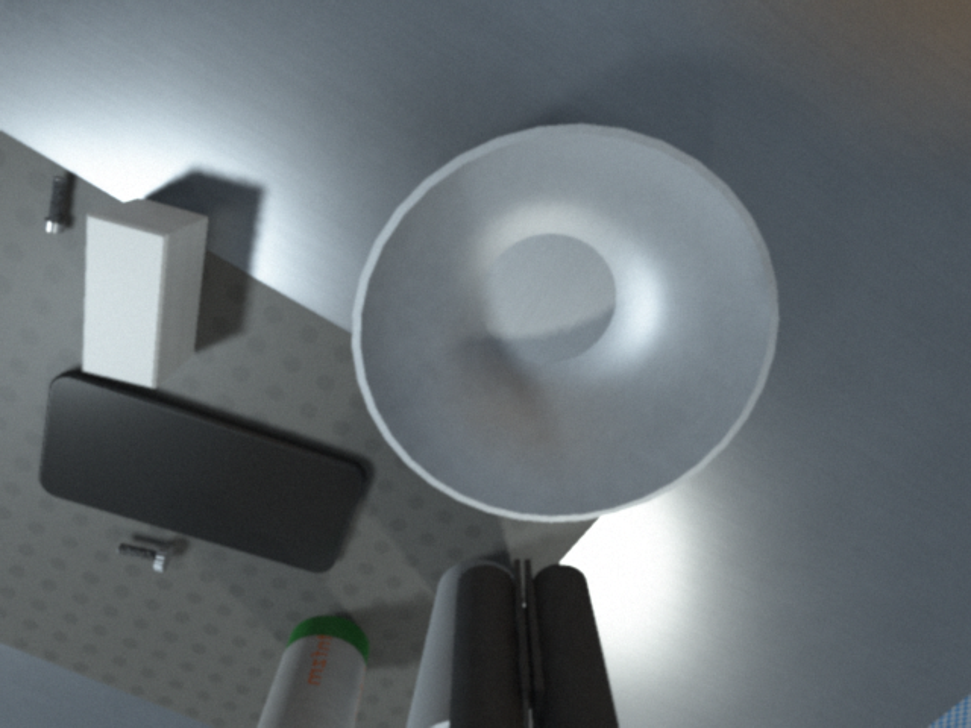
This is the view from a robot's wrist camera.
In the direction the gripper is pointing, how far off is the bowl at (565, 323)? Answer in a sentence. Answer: The approach depth from the fingertips to the bowl at (565, 323) is about 17 centimetres.
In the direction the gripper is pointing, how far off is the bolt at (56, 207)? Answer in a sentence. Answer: The approach depth from the fingertips to the bolt at (56, 207) is about 17 centimetres.
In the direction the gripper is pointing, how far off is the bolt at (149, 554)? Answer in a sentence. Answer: The approach depth from the fingertips to the bolt at (149, 554) is about 17 centimetres.
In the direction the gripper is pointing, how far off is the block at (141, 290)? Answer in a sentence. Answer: The approach depth from the fingertips to the block at (141, 290) is about 14 centimetres.
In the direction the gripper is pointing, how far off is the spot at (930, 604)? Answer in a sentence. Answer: The approach depth from the fingertips to the spot at (930, 604) is about 18 centimetres.
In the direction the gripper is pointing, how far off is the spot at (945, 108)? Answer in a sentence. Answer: The approach depth from the fingertips to the spot at (945, 108) is about 18 centimetres.
